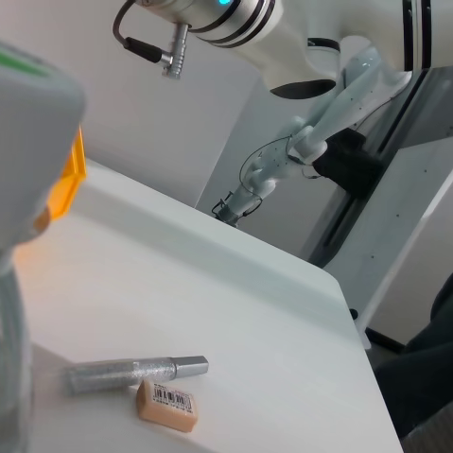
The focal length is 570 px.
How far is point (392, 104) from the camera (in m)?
1.882
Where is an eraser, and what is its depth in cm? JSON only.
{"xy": [164, 406], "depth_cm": 31.3}
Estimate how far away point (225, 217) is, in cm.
198.7
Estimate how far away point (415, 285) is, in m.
2.692
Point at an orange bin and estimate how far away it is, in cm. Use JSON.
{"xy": [75, 172], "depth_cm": 46.1}
